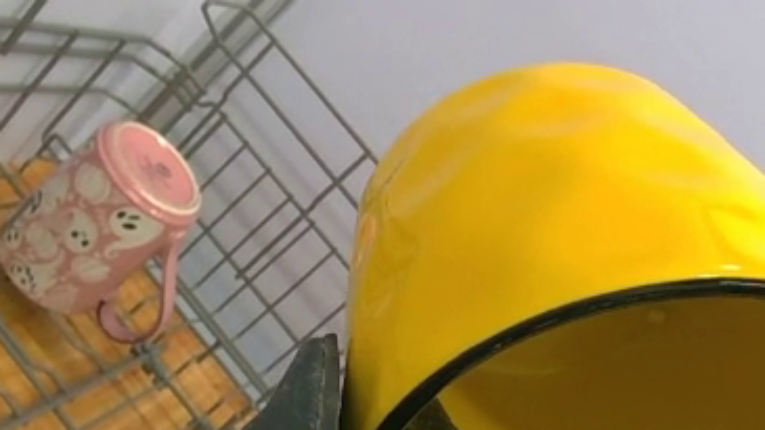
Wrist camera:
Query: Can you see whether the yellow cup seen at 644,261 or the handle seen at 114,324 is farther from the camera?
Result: The handle
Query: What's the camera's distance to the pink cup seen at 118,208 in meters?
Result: 0.516 meters
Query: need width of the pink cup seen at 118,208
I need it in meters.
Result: 0.098 meters
